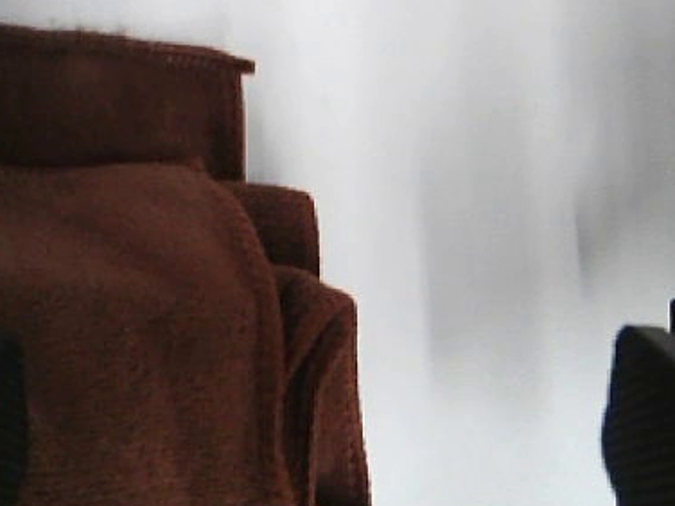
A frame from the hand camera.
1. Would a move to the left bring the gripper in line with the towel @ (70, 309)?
yes
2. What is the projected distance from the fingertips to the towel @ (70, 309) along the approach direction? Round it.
4 cm or so.
